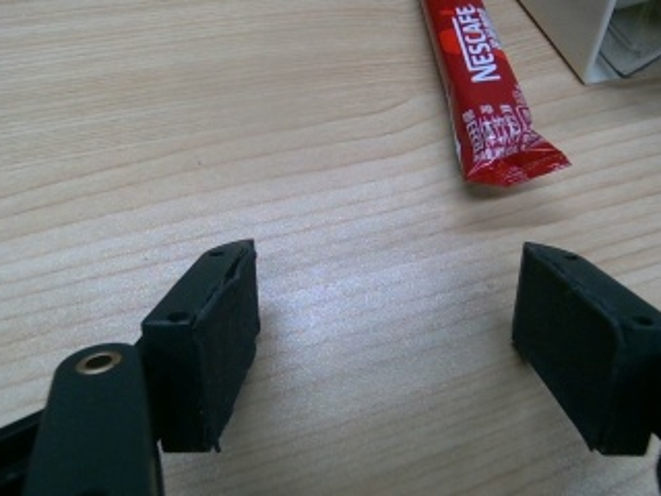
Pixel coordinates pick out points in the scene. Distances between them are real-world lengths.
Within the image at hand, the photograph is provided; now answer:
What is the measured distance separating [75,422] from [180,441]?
0.064 ft

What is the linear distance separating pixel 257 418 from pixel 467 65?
4.57 inches

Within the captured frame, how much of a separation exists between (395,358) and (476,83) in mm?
84

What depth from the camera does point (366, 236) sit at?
0.120 metres

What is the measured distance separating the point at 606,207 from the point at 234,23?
141 mm

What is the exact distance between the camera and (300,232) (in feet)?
0.395

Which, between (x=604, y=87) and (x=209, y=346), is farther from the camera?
(x=604, y=87)

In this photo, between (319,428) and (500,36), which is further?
(500,36)

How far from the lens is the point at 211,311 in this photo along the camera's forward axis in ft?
0.231

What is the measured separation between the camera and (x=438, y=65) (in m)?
0.148

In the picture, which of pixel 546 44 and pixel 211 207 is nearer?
pixel 211 207

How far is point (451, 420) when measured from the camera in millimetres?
96

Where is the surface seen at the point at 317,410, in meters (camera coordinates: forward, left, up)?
(0.098, 0.003, -0.035)

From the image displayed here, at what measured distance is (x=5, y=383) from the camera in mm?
100

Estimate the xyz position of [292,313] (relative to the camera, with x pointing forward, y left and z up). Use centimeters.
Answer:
(10.9, 0.9, -1.6)

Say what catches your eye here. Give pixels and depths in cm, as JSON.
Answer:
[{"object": "red Nescafe stick", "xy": [492, 87], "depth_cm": 12.9}]

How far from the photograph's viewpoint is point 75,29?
163 millimetres

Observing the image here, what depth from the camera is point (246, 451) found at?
0.093m
